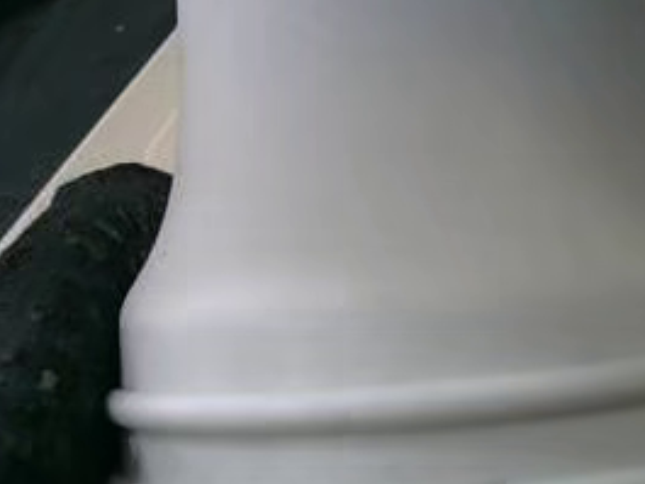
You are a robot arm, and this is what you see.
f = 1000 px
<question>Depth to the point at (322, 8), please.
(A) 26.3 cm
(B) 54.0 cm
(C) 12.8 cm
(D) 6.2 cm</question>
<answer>(D)</answer>
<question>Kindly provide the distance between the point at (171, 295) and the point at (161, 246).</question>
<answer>0.5 cm</answer>
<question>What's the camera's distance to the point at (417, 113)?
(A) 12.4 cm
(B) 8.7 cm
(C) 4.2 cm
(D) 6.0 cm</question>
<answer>(D)</answer>
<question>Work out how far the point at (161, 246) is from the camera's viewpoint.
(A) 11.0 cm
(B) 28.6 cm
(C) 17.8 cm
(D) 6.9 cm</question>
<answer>(D)</answer>
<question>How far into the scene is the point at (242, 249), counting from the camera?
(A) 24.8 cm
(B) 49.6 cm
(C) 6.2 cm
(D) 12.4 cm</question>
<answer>(C)</answer>
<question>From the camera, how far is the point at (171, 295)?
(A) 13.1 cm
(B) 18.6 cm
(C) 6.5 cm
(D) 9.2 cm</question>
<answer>(C)</answer>
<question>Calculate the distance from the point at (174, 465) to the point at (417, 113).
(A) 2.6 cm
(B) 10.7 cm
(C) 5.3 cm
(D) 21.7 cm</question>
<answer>(A)</answer>
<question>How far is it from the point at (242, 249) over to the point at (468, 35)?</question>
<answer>1.9 cm</answer>
